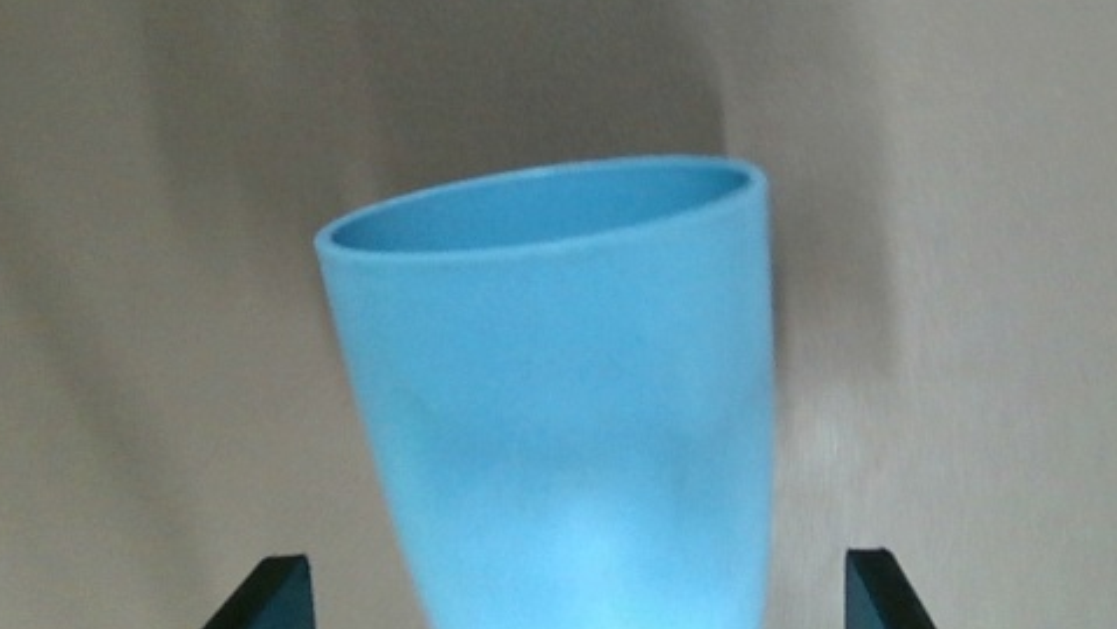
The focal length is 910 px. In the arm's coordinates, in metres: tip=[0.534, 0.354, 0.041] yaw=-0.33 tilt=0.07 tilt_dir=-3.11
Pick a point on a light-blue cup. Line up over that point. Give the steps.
Light-blue cup: pixel (554, 330)
Spot straight below the gripper: (581, 569)
Error right in the picture ≈ 0.002 m
Error up in the picture ≈ 0.053 m
Picture right, in the arm's axes = (cos(yaw), sin(yaw)) = (cos(-0.33), sin(-0.33)) = (0.946, -0.324)
Picture up, in the arm's axes = (-sin(yaw), cos(yaw)) = (0.324, 0.946)
Move = error right · picture right + error up · picture up = 0.002 · (0.946, -0.324) + 0.053 · (0.324, 0.946) = (0.019, 0.049) m
New position = tip + move = (0.534, 0.354) + (0.019, 0.049) = (0.553, 0.403) m
Distance to move = √(0.019² + 0.049²) = 0.053 m
Lined up before moving (within 0.02 m)? 0.053 ≥ 0.02, so no
